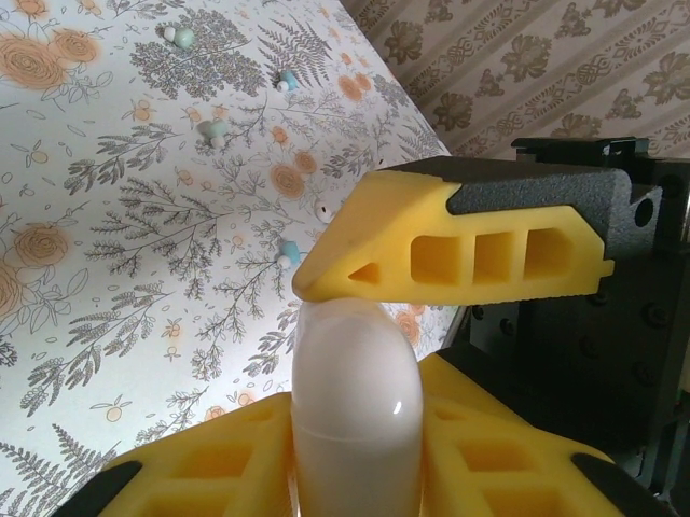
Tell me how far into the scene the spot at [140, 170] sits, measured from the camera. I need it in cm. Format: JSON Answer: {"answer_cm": 32.6}
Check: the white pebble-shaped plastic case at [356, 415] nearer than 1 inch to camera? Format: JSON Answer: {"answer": false}
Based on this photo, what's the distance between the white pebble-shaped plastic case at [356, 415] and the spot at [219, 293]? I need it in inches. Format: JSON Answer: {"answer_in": 11.3}
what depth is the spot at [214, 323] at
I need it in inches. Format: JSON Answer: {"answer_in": 12.6}
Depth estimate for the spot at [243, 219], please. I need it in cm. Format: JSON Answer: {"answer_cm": 37.3}
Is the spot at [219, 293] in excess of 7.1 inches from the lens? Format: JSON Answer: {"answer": true}
